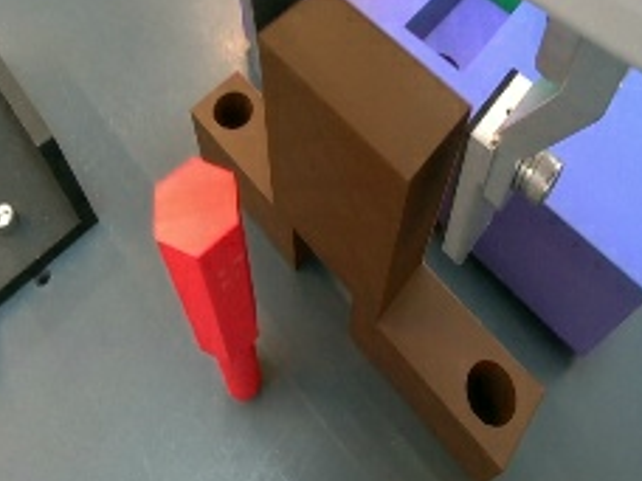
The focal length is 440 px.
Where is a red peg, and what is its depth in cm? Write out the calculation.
Location: (201, 237)
Edges: (177, 285), (249, 273)
Size in pixels = sqrt((249 - 177)^2 + (285 - 273)^2) = 73 px
True size ≈ 1.9 cm
Depth = focal length * true size / size in pixels = 440 * 1.9 / 73 = 11.5 cm
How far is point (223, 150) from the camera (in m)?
0.205
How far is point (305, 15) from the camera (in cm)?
14.0
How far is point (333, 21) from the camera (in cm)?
13.9
